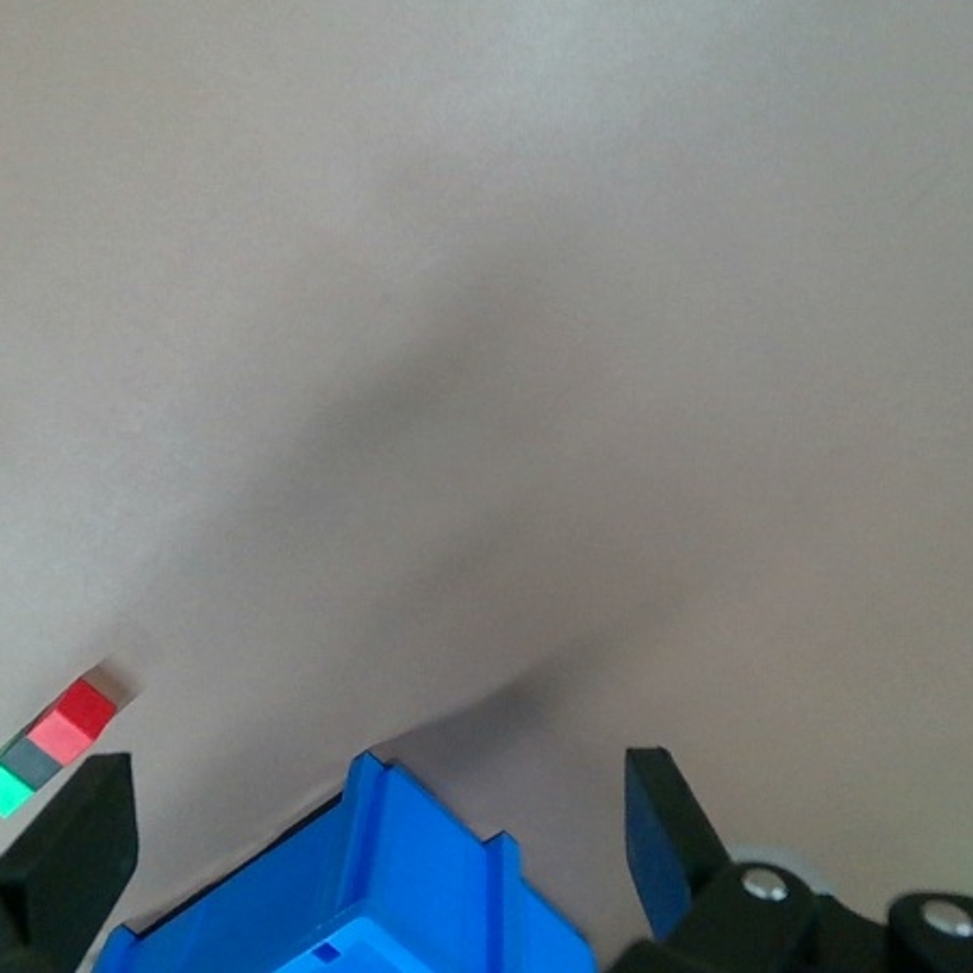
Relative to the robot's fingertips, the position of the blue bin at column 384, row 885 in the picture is lower.
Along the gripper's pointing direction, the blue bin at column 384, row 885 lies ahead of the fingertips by 29 cm.
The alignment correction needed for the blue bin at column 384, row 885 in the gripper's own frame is 2 cm left and 22 cm down.
